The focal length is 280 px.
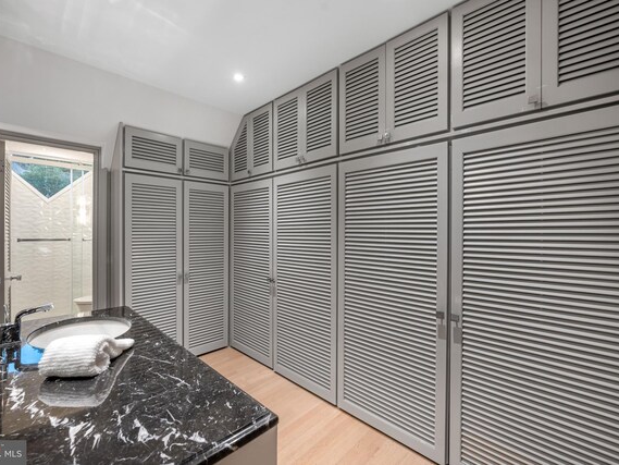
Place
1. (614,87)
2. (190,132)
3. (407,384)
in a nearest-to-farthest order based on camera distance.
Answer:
(614,87), (407,384), (190,132)

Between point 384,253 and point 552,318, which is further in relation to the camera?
point 384,253

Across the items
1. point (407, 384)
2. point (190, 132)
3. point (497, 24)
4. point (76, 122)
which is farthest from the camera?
point (190, 132)

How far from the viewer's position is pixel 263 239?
264cm

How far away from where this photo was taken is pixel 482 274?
4.76 feet

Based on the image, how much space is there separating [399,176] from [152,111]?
6.98 ft

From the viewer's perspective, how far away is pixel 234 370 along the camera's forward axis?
2.57 m

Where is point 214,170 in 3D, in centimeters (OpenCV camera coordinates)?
(-99, -65, 290)

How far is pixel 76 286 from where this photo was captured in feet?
8.07

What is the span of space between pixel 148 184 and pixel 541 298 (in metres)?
2.80

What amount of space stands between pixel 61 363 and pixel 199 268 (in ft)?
6.41

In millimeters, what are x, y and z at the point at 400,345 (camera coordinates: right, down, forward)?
(551, 688, 1742)

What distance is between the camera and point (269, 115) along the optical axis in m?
2.59

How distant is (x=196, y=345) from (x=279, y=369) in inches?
35.5

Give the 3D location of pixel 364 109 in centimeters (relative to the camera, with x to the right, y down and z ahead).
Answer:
(37, -83, 191)

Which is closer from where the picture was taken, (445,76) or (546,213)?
(546,213)

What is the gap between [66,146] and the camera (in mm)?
2179

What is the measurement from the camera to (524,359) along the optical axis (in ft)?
4.39

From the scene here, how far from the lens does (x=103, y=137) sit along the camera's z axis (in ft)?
7.48

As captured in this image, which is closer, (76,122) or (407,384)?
(407,384)

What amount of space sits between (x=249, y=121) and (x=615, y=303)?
9.27 feet

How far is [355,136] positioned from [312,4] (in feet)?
2.53

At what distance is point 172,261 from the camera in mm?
2603
